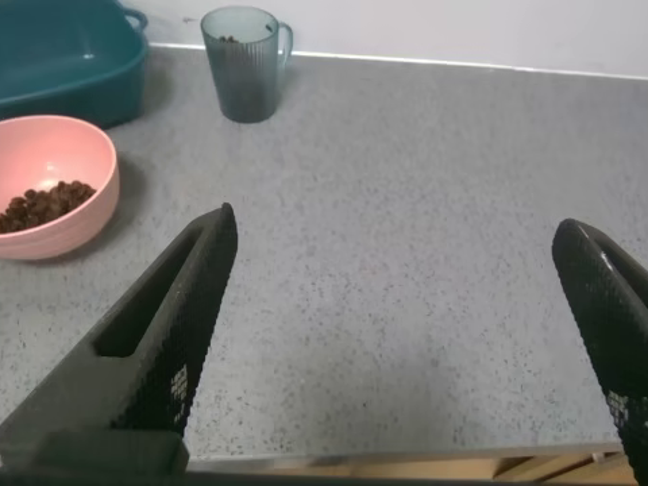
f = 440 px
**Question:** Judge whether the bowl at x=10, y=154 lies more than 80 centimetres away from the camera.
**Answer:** No

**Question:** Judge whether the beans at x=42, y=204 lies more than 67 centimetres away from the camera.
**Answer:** No

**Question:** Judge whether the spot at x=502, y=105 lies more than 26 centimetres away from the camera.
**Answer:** Yes

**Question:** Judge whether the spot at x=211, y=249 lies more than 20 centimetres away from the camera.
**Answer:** No

